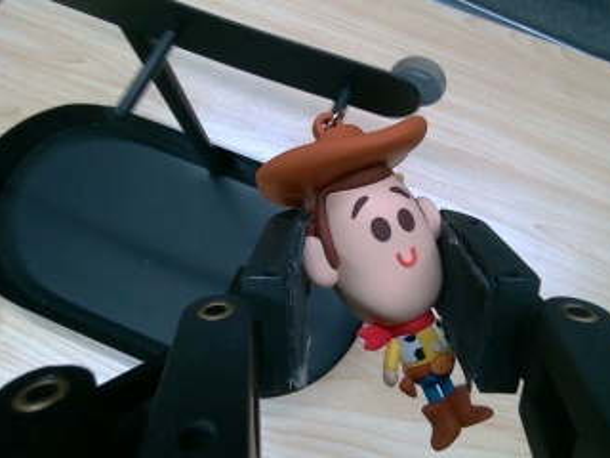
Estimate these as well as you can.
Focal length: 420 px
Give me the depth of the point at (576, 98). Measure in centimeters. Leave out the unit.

33.9

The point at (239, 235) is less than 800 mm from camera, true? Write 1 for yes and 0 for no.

1

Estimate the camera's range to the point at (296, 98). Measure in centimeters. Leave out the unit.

34.8

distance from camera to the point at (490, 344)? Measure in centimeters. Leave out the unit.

7.5

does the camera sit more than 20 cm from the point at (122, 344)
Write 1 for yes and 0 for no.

1

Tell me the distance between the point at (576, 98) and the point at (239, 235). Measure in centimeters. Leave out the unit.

30.9

